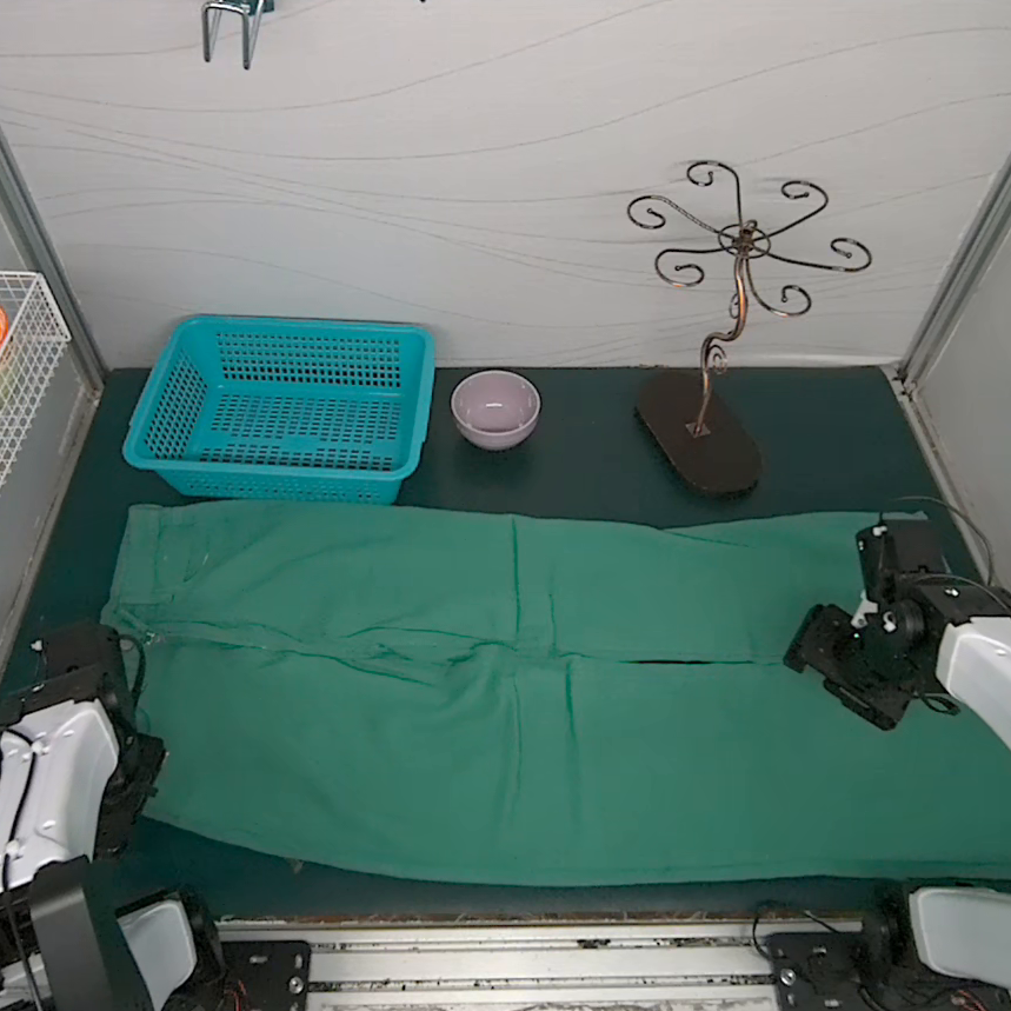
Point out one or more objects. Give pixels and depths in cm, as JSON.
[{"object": "green long pants", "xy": [376, 693], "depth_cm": 91.7}, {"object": "small pink bowl", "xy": [489, 407], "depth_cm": 114.5}, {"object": "teal plastic basket", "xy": [232, 407], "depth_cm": 119.1}, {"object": "aluminium base rail", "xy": [339, 989], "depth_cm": 76.0}, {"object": "dark metal jewelry stand", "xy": [680, 410], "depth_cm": 115.2}]
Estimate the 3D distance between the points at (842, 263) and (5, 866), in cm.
86.8
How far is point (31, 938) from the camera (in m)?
0.413
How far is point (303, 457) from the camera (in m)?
1.132
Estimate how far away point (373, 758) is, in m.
0.880
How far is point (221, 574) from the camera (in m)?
1.009
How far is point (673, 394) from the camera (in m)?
1.114
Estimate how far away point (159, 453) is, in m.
1.064
